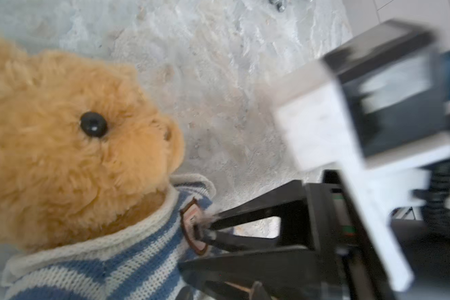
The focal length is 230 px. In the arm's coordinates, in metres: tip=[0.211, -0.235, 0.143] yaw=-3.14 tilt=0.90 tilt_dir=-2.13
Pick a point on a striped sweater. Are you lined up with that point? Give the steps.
Striped sweater: pixel (91, 294)
Where the gripper would land, going straight down: (131, 262)
Gap right in the image ≈ -0.042 m
Gap up in the image ≈ 0.000 m
Image right, in the arm's axes = (cos(yaw), sin(yaw)) = (cos(-3.14), sin(-3.14)) = (-1.000, -0.002)
Image up, in the arm's axes = (-sin(yaw), cos(yaw)) = (0.002, -1.000)
Move = gap right × image right + gap up × image up = -0.042 × (-1.000, -0.002) + 0.000 × (0.002, -1.000) = (0.042, 0.000) m
Target = tip + move = (0.211, -0.235) + (0.042, 0.000) = (0.253, -0.235) m
Length of the move = √(0.042² + 0.000²) = 0.042 m
Lined up (within 0.02 m)? 0.042 ≥ 0.02, so no
